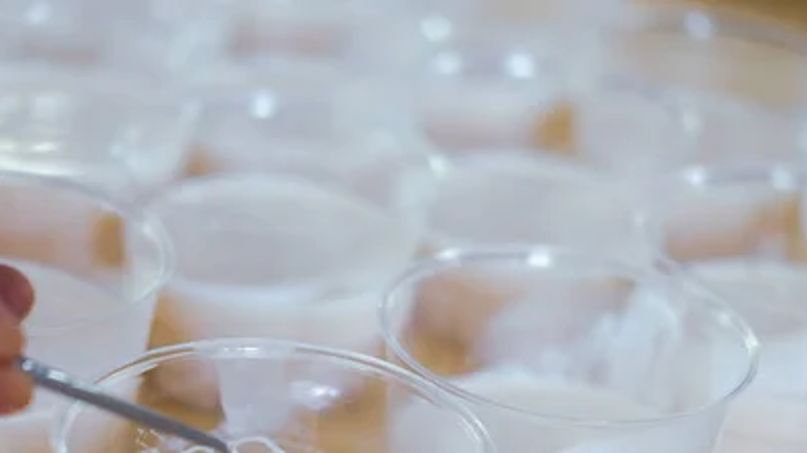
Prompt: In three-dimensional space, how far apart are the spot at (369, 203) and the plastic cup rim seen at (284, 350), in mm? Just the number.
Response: 133

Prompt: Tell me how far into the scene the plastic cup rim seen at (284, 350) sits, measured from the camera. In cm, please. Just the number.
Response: 48.6

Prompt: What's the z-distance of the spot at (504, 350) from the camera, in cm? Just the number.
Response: 57.1

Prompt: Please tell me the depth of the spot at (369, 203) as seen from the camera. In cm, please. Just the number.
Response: 60.9

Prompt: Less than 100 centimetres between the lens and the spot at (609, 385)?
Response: Yep

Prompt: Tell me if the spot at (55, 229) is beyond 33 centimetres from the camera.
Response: Yep

